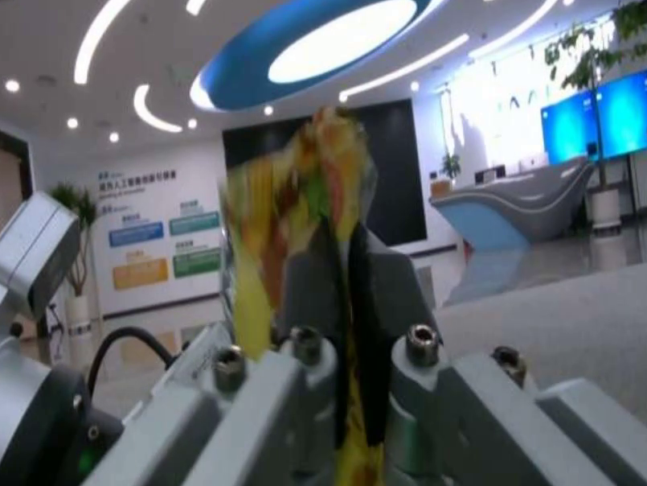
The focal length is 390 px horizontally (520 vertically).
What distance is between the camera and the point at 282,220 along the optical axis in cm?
14.4

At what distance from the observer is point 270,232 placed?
14.5 cm

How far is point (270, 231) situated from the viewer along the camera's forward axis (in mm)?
145

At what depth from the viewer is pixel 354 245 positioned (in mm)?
132

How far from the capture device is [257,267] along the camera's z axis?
0.15 meters
